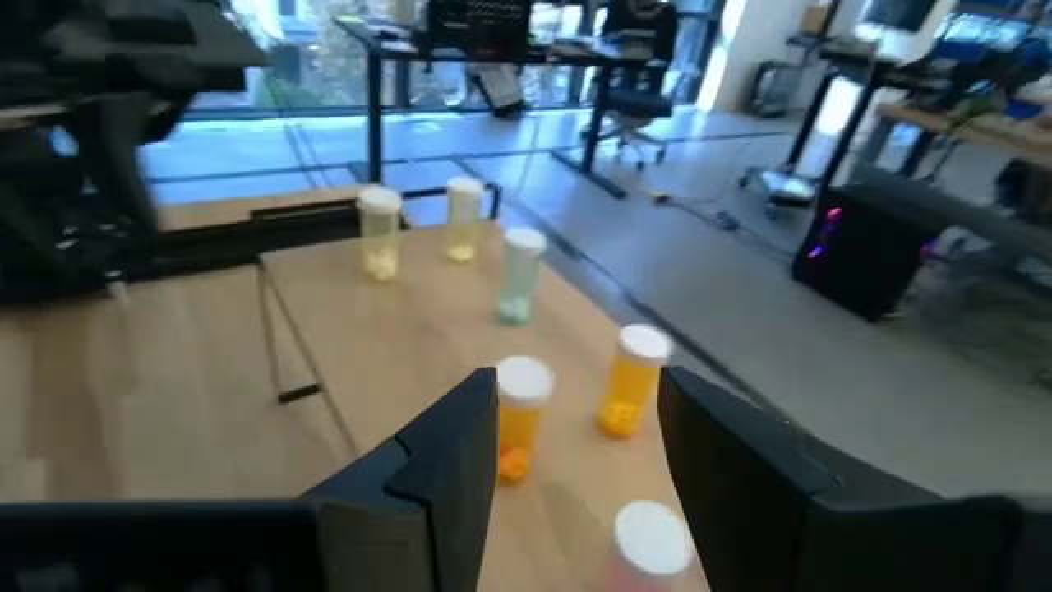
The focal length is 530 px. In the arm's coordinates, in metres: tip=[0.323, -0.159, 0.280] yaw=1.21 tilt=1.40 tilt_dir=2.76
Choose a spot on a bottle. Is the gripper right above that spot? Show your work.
Bottle: at (645, 344)
Going straight down, the gripper lands: below the image
Offset right in the image ~ 0.053 m
Offset up in the image ~ 0.130 m
Image right, in the arm's axes = (cos(yaw), sin(yaw)) = (cos(1.21), sin(1.21)) = (0.353, 0.936)
Image up, in the arm's axes = (-sin(yaw), cos(yaw)) = (-0.936, 0.353)
Move = offset right * image right + offset up * image up = 0.053 * (0.353, 0.936) + 0.130 * (-0.936, 0.353) = (-0.103, 0.095) m
Goal = tip + move = (0.323, -0.159) + (-0.103, 0.095) = (0.220, -0.064) m
Length of the move = sqrt((-0.103)**2 + 0.095**2) = 0.140 m
Lined up (within 0.02 m)? 0.140 >= 0.02, so no
